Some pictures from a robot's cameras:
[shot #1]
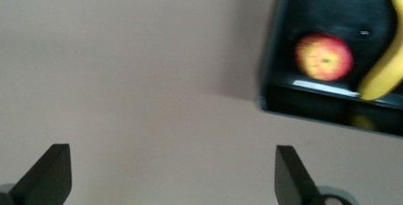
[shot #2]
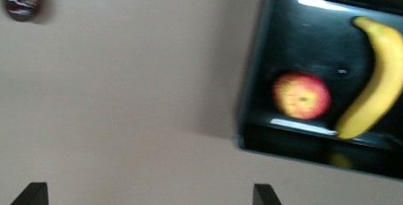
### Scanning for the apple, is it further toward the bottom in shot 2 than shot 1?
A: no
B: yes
B

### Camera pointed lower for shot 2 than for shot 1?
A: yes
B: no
B

